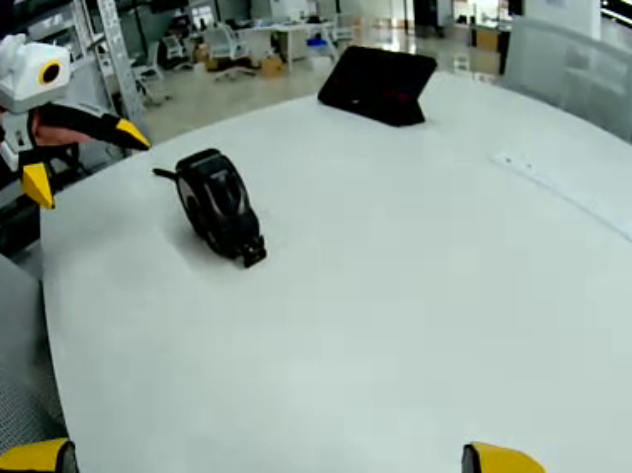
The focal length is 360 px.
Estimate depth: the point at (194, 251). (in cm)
32.4 cm.
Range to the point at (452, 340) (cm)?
23.1 cm.
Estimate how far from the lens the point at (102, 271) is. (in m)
0.308 m.
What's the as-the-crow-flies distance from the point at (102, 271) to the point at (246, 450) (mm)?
240 mm.
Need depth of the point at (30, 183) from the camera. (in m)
0.234 m.
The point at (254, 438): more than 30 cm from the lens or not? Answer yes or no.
No.
